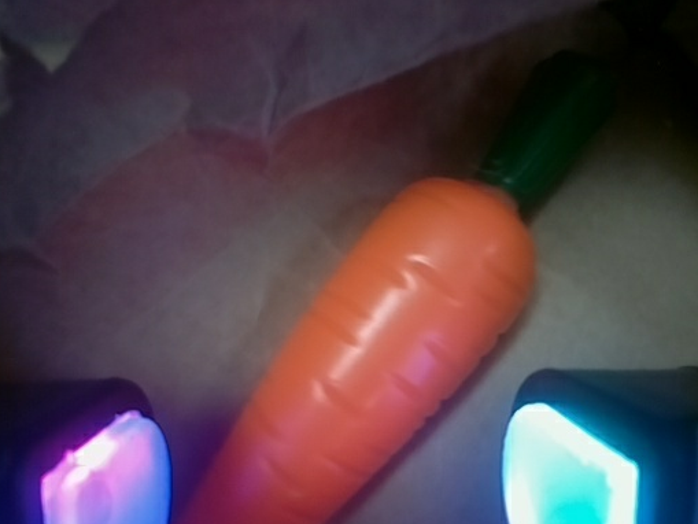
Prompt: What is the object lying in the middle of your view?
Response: A plastic toy carrot

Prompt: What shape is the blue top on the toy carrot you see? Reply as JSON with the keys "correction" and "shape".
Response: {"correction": "The top is green, not blue", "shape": "a short, thick stem"}

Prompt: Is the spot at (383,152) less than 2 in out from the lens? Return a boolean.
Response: False

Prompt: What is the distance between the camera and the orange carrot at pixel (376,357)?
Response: Around 2.9 in.

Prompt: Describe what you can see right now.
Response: A shiny plastic toy carrot with a green top lies diagonally on a pale surface between my two glowing gripper fingertips, with a crumpled, dim purplish-grey material behind it.

